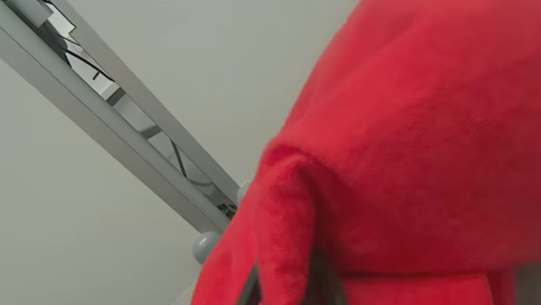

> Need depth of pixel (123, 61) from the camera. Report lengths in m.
0.460 m.
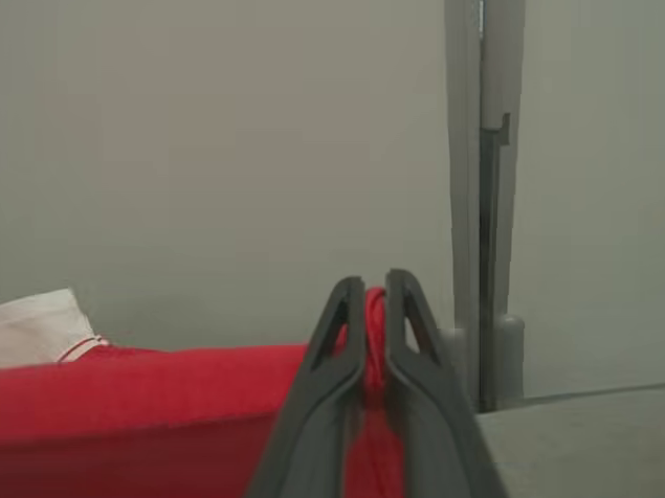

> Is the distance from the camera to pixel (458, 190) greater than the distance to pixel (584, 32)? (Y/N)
Y.
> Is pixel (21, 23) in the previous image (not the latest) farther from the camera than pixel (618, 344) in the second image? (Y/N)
N.
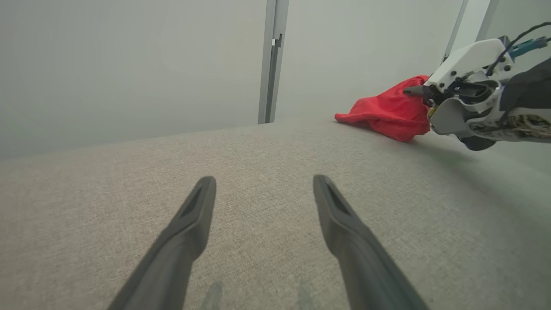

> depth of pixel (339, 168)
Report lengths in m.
0.268 m.
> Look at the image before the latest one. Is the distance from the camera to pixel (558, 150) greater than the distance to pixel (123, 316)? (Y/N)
N.
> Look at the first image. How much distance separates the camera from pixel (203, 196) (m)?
0.519 m.
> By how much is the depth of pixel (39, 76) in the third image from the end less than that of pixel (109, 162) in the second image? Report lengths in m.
0.092 m.
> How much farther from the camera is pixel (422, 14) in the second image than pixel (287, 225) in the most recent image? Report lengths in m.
0.260 m.
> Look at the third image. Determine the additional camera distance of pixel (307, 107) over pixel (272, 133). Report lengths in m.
0.490 m.
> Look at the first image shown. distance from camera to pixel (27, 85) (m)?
0.430 m.
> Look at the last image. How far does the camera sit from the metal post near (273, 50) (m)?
0.690 m.
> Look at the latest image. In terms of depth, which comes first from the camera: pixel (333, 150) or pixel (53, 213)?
Pixel (53, 213).
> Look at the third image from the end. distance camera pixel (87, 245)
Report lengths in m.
0.478 m.
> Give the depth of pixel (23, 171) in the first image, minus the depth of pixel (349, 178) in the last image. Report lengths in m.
0.192 m.
